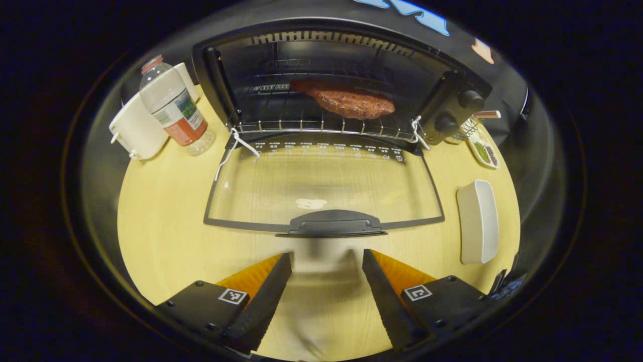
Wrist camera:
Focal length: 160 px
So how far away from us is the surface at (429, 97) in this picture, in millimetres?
about 142 millimetres
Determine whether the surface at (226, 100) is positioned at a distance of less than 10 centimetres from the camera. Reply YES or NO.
NO
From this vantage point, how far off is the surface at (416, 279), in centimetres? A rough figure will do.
about 8 centimetres
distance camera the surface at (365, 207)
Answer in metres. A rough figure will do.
about 0.19 metres
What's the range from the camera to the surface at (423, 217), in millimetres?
about 185 millimetres
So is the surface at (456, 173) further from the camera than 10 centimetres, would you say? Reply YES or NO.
YES
